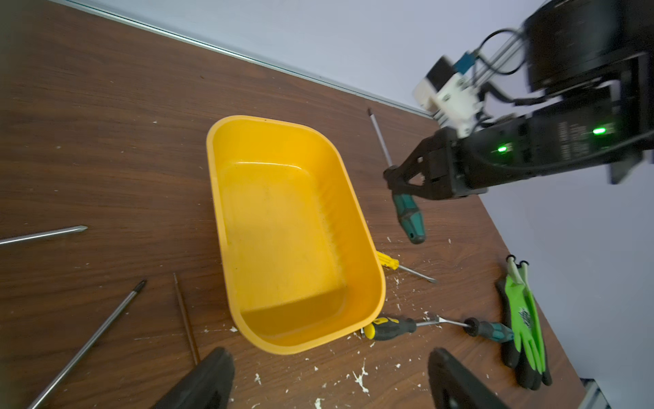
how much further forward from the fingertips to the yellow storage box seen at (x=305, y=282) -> About 15.8 cm.
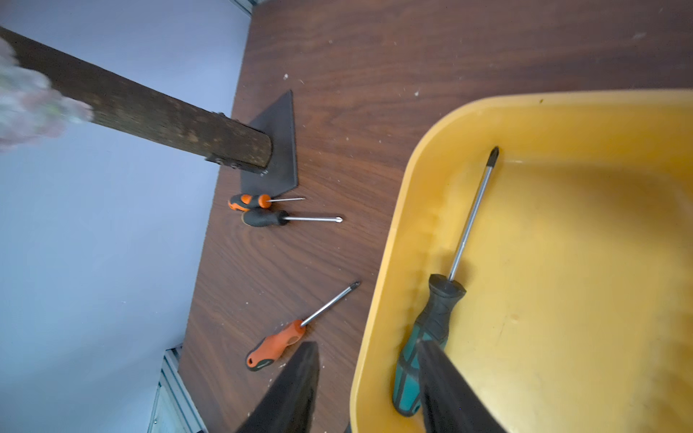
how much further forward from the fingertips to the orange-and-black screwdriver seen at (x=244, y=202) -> About 27.5 cm.
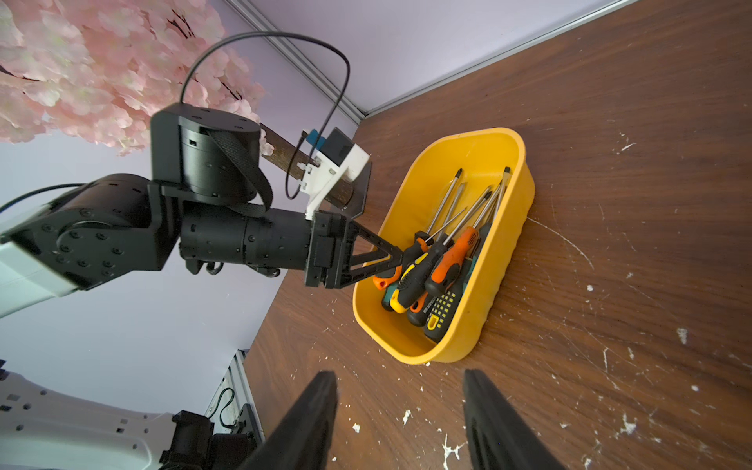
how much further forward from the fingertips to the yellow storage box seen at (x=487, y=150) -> About 26.6 cm.
